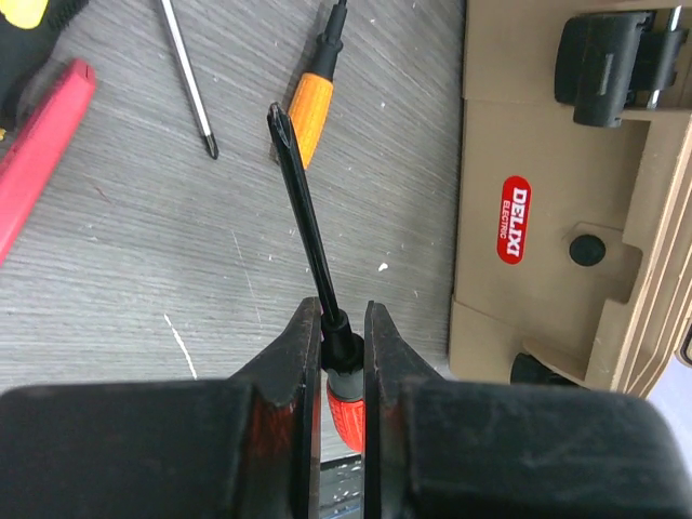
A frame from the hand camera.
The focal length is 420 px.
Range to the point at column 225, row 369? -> 11 inches
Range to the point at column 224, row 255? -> 10 inches
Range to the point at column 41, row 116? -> 6 inches
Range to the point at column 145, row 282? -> 9 inches
